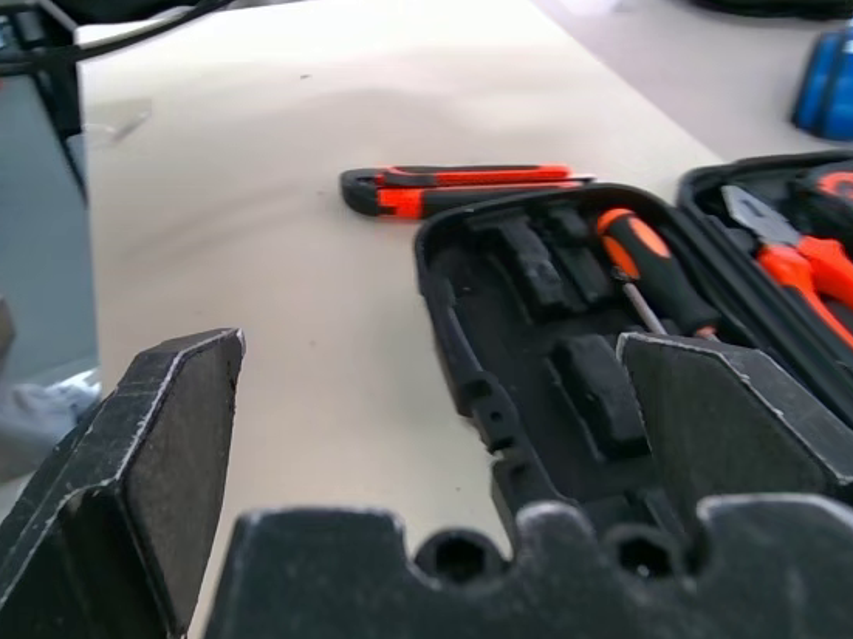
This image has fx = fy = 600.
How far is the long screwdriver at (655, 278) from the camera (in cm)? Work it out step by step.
Real span ~ 2.2 cm
Edges: (642, 291), (677, 260)
Apparent span = sqrt((677 - 642)**2 + (291 - 260)**2) = 47 px
Distance = focal length * real span / apparent span = 600 * 2.2 / 47 = 28.1 cm
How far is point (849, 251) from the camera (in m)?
0.28
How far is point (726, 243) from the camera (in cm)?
27.8
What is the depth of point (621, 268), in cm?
28.2
